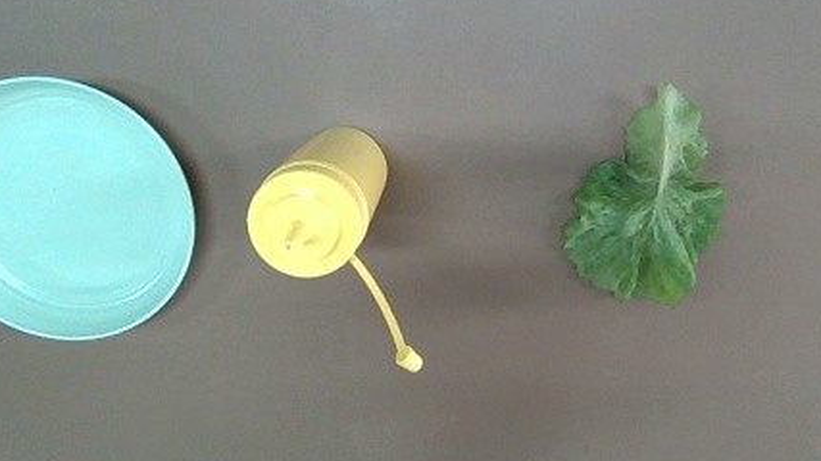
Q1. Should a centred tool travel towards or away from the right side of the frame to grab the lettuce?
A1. Towards.

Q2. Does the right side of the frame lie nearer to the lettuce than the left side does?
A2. Yes.

